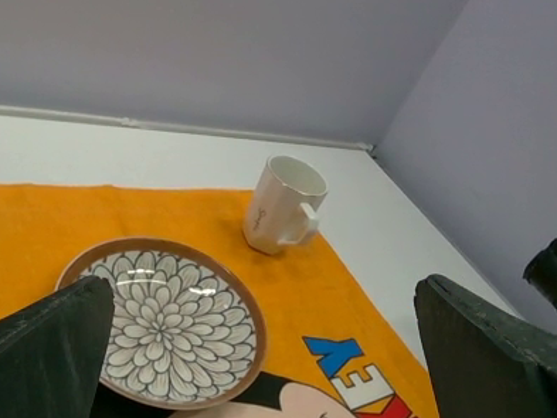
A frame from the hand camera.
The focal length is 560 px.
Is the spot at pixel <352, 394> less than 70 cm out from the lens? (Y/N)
Y
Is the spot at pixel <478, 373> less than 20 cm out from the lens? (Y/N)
Y
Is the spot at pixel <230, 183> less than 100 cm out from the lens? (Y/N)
Y
